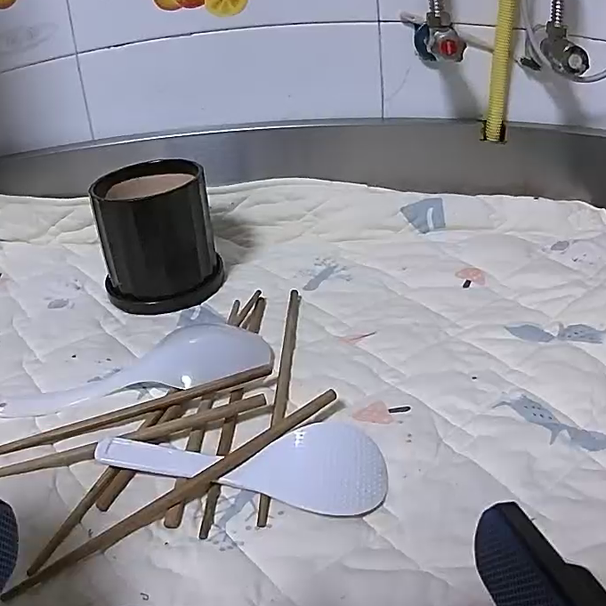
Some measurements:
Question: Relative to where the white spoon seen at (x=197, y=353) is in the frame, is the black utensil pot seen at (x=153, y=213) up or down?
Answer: up

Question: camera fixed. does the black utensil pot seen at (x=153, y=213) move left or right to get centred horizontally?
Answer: right

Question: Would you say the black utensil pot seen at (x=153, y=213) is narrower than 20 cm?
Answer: yep

